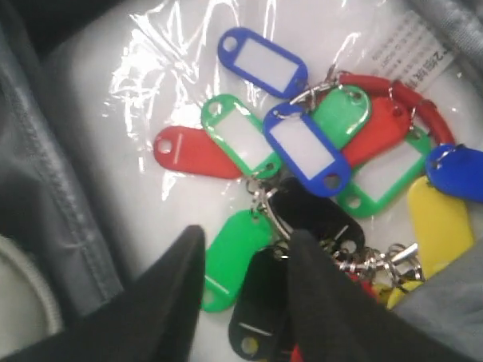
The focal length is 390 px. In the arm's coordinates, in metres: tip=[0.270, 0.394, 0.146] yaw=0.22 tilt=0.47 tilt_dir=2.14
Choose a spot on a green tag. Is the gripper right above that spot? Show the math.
Green tag: at (232, 258)
Going straight down, the gripper lands at: (264, 236)
Gap right in the image: about -0.013 m
Gap up in the image: about -0.009 m
Image right, in the arm's axes = (cos(yaw), sin(yaw)) = (cos(0.22), sin(0.22)) = (0.976, 0.218)
Image up, in the arm's axes = (-sin(yaw), cos(yaw)) = (-0.218, 0.976)
Move = gap right * image right + gap up * image up = -0.013 * (0.976, 0.218) + (-0.009) * (-0.218, 0.976) = (-0.011, -0.012) m
New position = tip + move = (0.270, 0.394) + (-0.011, -0.012) = (0.259, 0.382) m
Length of the move = sqrt((-0.011)^2 + (-0.012)^2) = 0.016 m
Lined up (within 0.02 m)? 0.016 < 0.02, so yes
